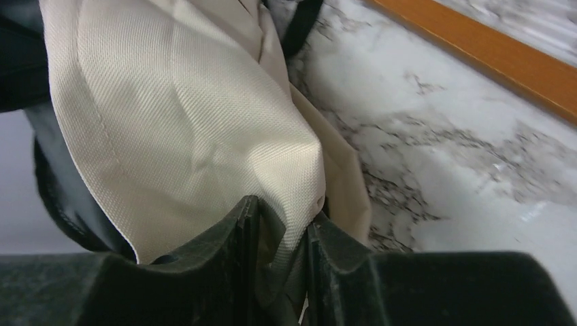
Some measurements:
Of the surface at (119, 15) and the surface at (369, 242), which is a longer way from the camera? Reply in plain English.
The surface at (369, 242), I'd say.

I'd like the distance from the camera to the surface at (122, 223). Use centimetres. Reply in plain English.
It's 13.9 cm away.

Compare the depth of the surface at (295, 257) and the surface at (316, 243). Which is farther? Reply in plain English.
The surface at (295, 257) is further.

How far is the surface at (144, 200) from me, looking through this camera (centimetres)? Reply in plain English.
14.5 cm.

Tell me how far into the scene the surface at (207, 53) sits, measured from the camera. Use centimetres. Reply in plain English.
The camera is 13.9 cm from the surface at (207, 53).

